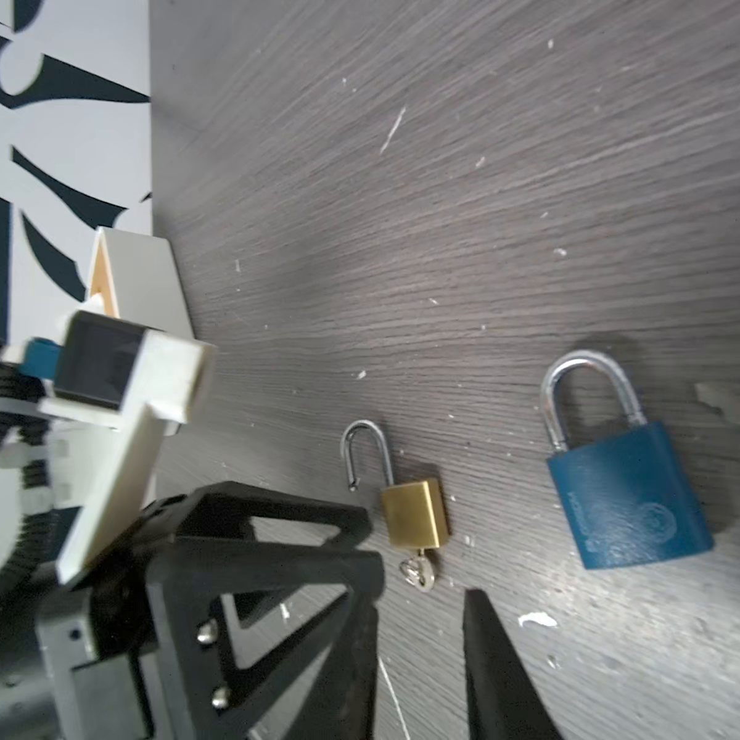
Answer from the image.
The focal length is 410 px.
> If the arm jogs its gripper a bit to the left in the camera image, does that move it toward or away from the blue padlock @ (626, 494)?
[A] away from
[B] toward
A
> Which sideways direction, left or right, would not bring the gripper nearer to the blue padlock @ (626, 494) as the camera sees it?
[A] left
[B] right
A
